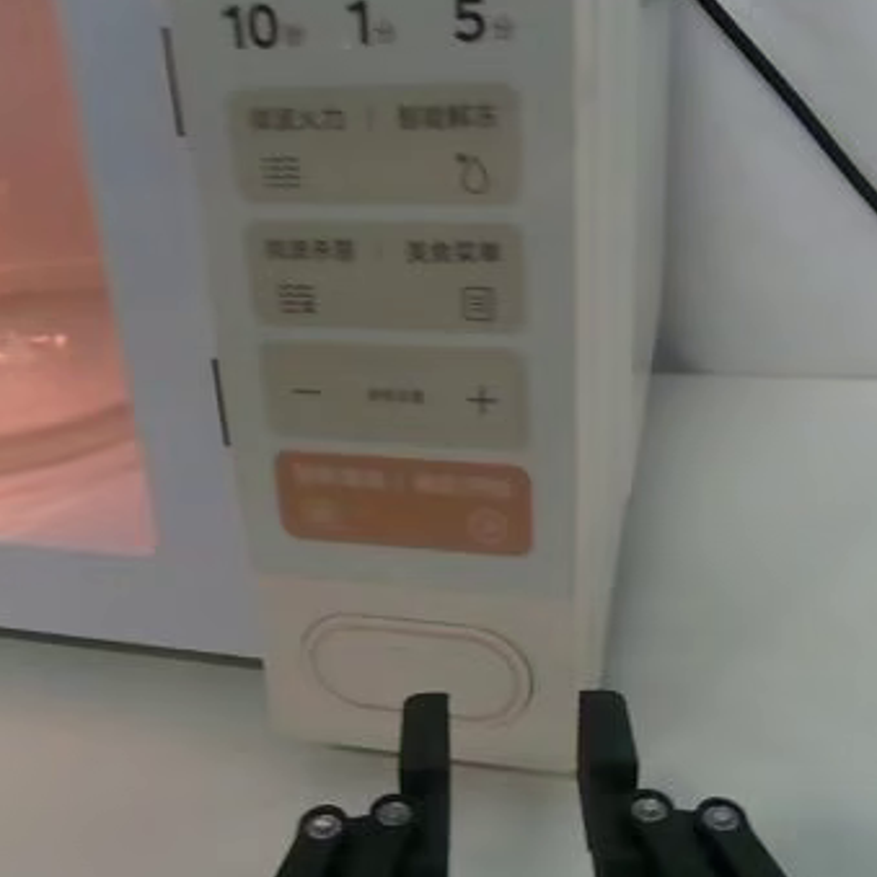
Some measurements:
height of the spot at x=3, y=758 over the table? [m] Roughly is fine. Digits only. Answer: 0.00
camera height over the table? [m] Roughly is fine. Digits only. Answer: 0.21
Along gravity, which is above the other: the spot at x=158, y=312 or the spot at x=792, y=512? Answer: spot at x=158, y=312
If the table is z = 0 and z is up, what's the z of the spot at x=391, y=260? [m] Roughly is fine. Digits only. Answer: 0.15
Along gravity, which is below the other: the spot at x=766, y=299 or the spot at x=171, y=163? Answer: spot at x=766, y=299
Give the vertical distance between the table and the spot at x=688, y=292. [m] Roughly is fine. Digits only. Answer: 0.04
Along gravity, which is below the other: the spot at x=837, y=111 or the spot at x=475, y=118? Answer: spot at x=837, y=111
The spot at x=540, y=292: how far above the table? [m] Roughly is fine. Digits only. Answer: 0.14
